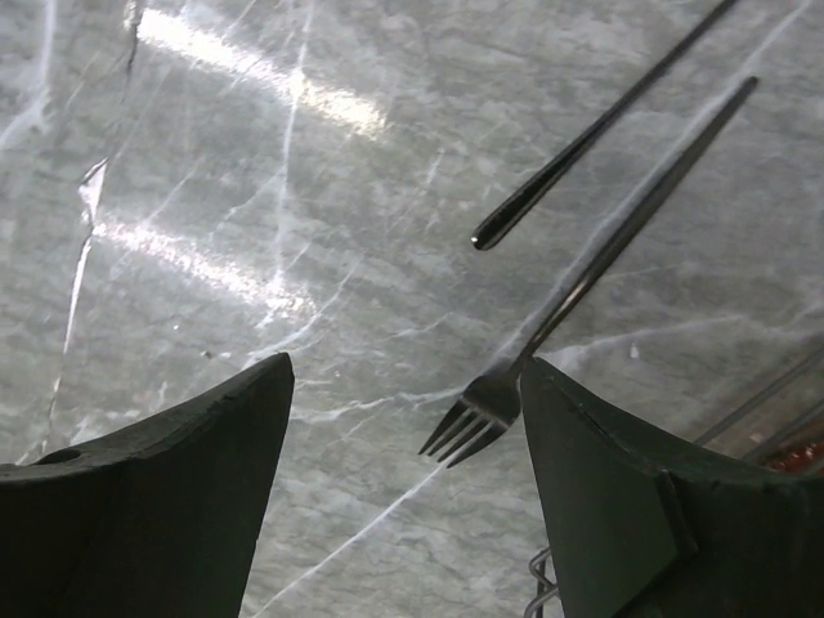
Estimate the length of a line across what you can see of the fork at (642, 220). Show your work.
Real size ≈ 21.6 cm
Opposite edges: (443, 460), (756, 85)
Apparent size = √((756 - 443)² + (460 - 85)²) = 488 px
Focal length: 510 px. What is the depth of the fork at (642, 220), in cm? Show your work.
Distance = focal length · real size / apparent size = 510 · 21.6 / 488 = 22.6 cm
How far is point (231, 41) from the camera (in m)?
0.209
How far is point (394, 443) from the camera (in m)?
0.258
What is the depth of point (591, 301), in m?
0.231
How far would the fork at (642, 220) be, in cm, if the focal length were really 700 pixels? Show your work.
Distance = focal length · real size / apparent size = 700 · 21.6 / 488 = 31.0 cm
